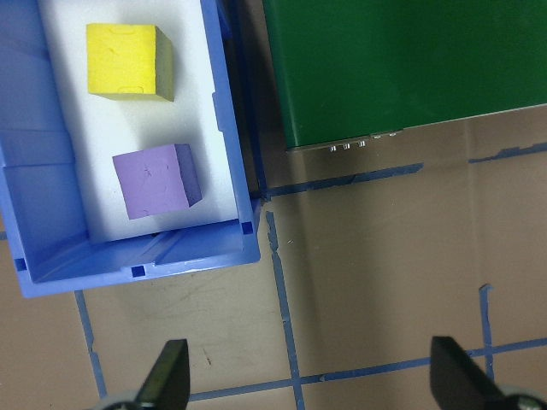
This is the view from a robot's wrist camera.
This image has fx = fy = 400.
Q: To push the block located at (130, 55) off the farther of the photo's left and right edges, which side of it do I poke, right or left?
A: left
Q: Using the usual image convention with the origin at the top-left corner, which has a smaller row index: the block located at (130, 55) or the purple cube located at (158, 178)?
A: the block
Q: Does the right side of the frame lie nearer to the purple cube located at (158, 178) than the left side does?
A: no
